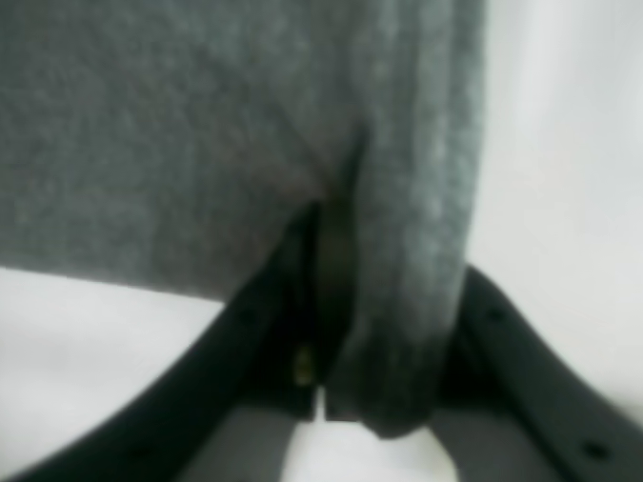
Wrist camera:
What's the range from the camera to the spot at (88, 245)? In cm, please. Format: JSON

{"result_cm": 15.7}

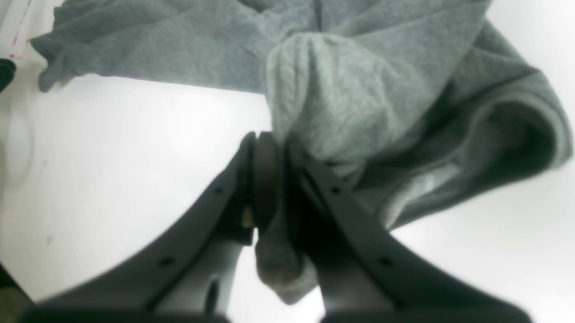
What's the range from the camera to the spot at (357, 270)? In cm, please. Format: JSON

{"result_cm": 6.1}

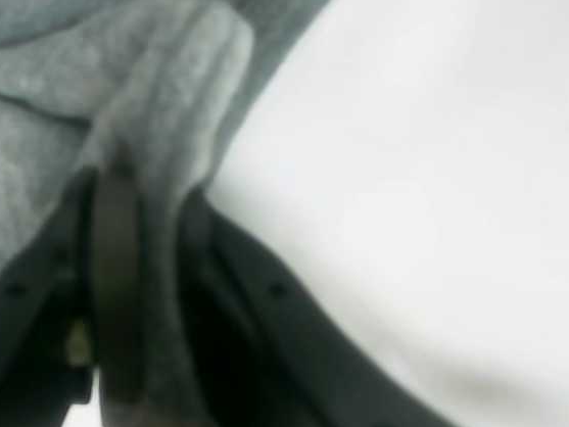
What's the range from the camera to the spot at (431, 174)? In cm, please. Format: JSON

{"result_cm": 13.6}

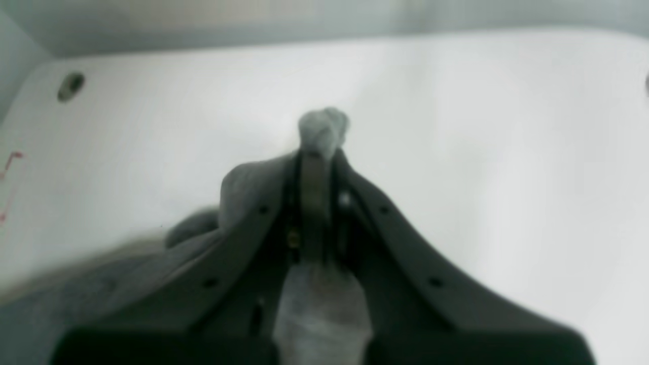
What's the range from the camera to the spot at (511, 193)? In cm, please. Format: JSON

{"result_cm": 26.2}

